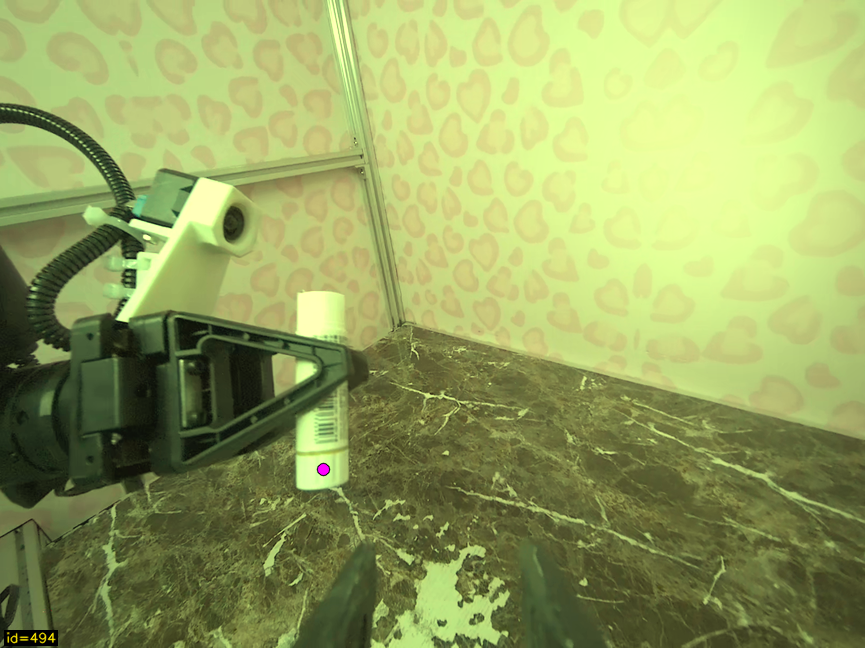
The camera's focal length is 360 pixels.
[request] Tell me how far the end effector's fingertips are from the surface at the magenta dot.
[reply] 97 mm.
